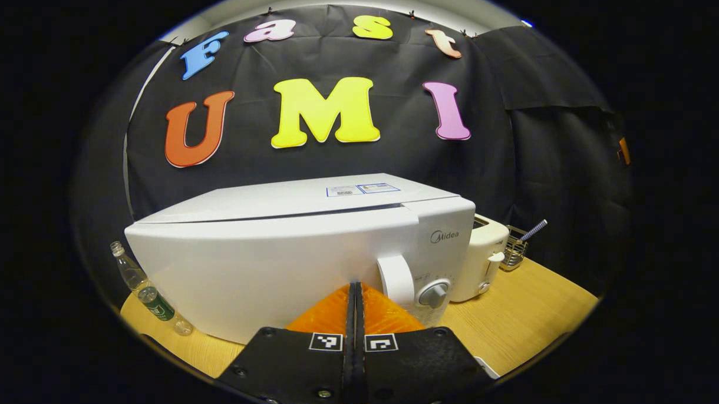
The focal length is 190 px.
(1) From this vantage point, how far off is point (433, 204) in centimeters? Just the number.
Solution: 15.0
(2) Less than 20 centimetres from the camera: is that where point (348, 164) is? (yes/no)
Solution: no
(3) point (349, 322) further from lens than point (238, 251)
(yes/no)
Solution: no
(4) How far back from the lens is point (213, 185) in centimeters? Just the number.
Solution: 46.2
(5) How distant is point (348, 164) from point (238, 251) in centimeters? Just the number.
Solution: 49.4
